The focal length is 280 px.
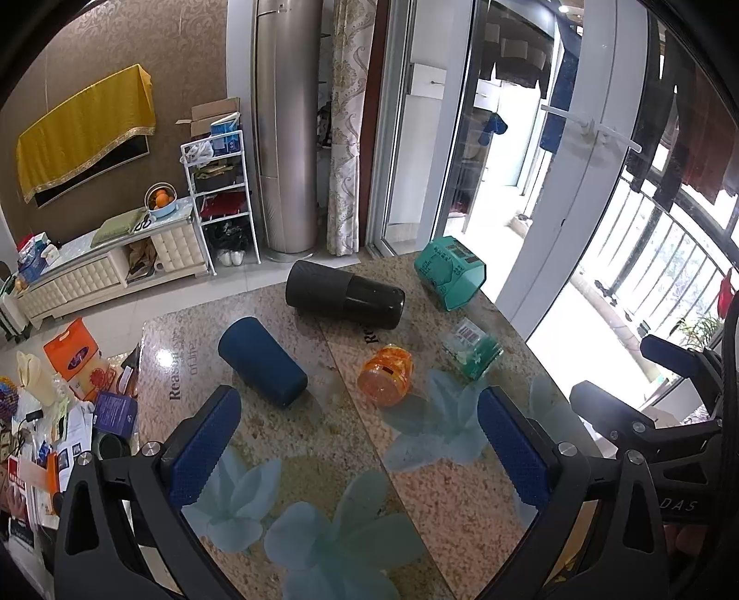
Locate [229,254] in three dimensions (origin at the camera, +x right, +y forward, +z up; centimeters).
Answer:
(-82.6, 158.6, 32.1)

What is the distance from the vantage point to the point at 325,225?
178.4cm

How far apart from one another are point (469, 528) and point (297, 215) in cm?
161.9

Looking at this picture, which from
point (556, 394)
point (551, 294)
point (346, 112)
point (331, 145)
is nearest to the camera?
point (556, 394)

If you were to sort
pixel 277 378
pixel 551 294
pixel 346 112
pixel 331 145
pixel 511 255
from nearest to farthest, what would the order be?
pixel 277 378
pixel 551 294
pixel 346 112
pixel 331 145
pixel 511 255

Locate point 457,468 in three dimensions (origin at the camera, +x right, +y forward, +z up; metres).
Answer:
(0.119, 0.304, -0.205)

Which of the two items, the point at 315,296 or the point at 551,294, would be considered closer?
the point at 315,296

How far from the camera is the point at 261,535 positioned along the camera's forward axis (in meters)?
0.229

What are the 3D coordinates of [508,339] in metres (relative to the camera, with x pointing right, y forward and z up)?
(0.256, 0.453, -0.059)

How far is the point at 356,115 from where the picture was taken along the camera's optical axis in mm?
1150

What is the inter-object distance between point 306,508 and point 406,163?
66.75 inches

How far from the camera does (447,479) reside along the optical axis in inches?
11.57

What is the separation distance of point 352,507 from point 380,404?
0.144m

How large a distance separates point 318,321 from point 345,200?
3.938ft

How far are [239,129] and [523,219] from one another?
7.892ft

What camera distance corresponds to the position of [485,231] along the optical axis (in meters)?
2.252

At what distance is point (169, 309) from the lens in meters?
1.368

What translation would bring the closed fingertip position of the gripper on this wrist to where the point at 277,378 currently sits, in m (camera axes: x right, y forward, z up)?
(-0.102, 0.187, -0.050)

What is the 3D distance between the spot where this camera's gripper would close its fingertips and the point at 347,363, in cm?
27.8

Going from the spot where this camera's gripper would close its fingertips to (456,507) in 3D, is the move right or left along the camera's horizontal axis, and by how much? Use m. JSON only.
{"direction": "right", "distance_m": 0.113}

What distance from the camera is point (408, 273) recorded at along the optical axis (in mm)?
549

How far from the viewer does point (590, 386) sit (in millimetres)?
101

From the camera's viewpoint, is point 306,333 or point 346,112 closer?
point 306,333

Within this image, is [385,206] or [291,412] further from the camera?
[385,206]

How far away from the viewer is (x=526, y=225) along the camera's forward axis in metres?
2.189

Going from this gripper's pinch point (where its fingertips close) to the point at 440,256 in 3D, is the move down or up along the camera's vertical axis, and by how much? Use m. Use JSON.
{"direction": "up", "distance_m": 0.117}

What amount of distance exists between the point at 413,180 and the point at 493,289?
34.57 inches
